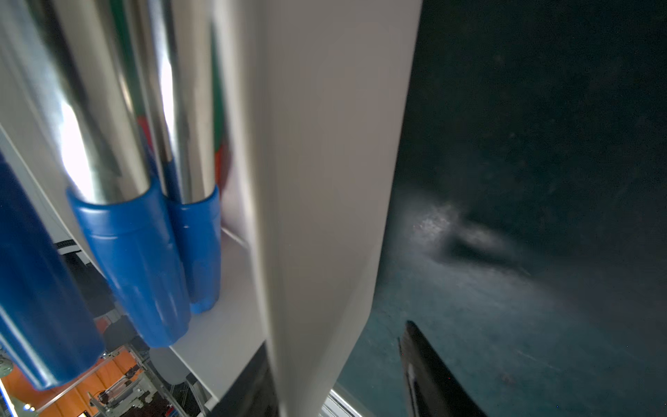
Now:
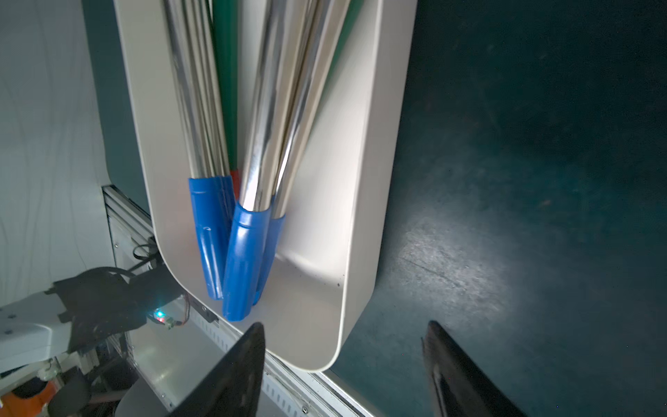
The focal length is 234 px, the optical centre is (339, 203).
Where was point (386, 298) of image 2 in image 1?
[396, 317]
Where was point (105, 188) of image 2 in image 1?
hidden
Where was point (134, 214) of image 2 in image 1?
hidden
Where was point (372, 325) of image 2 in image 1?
[376, 346]
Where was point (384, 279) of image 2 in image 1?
[393, 291]
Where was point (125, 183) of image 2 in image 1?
hidden
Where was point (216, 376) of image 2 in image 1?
on the gripper
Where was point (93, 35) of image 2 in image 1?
out of view
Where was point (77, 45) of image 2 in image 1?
out of view
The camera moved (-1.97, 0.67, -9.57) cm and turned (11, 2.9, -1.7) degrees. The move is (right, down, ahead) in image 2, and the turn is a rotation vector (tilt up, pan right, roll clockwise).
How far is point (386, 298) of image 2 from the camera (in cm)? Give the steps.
In image 1: (396, 317)
Lens distortion: small, but non-square pixels can throw off triangulation
Depth ≈ 22.3 cm
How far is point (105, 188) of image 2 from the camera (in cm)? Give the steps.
In image 1: hidden, so can't triangulate
Depth ≈ 51.2 cm
